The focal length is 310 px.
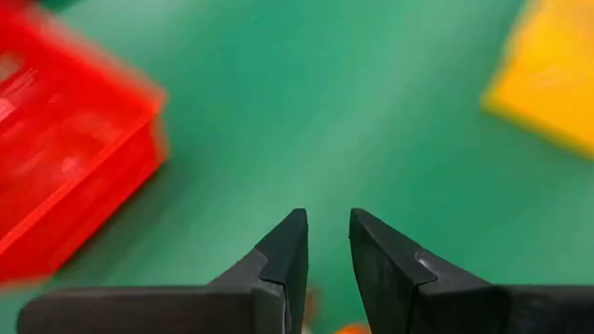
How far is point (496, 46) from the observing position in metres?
0.255

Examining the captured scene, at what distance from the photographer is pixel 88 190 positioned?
142mm

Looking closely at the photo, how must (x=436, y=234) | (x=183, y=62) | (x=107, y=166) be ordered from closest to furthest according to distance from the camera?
(x=107, y=166)
(x=436, y=234)
(x=183, y=62)

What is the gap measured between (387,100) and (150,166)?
0.538ft

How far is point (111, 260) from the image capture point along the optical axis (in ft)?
0.558

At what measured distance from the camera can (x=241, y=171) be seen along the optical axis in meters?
0.196

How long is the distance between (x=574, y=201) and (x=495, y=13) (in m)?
0.178

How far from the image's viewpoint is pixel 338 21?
259 millimetres

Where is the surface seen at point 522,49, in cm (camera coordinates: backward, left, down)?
(-17.3, -12.8, -6.7)

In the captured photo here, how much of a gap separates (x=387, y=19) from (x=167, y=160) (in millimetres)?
212

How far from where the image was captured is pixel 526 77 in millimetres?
180

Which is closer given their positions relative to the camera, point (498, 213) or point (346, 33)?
point (498, 213)

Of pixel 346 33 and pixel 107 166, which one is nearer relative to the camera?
pixel 107 166

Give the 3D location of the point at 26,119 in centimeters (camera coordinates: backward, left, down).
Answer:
(-19.8, 17.4, -3.1)

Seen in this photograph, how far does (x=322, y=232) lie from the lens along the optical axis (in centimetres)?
17.9

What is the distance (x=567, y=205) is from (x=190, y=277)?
0.774 feet

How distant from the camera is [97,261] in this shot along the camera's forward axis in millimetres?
169

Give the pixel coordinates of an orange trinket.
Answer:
[352,331]
